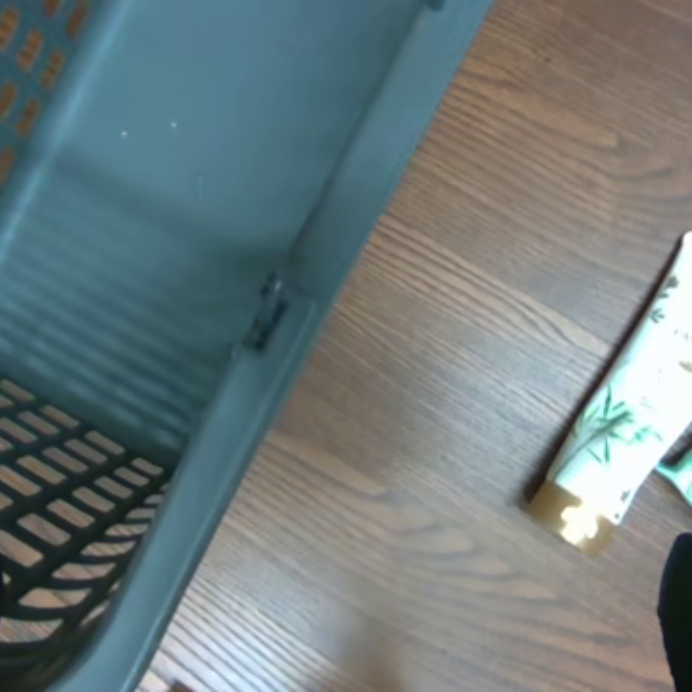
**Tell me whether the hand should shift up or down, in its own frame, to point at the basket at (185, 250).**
down

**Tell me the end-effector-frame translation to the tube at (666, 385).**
212 mm to the right / 117 mm down / 264 mm forward

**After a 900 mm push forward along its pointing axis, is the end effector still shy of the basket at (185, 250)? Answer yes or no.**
no

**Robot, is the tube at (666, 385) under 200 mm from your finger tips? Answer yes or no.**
no

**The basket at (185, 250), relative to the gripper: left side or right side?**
left

